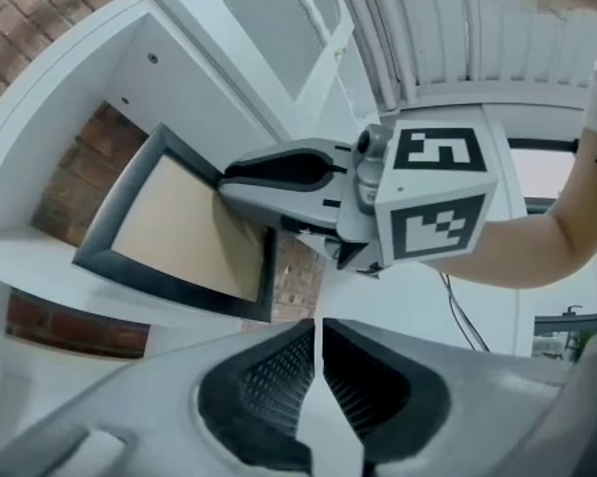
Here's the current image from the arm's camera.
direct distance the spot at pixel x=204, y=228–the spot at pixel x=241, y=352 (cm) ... 10.6
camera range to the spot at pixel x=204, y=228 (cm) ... 15.0
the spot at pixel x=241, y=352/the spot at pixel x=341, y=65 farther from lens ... spot at pixel x=341, y=65
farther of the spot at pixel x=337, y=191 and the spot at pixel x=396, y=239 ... spot at pixel x=337, y=191
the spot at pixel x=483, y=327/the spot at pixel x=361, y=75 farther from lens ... spot at pixel x=483, y=327
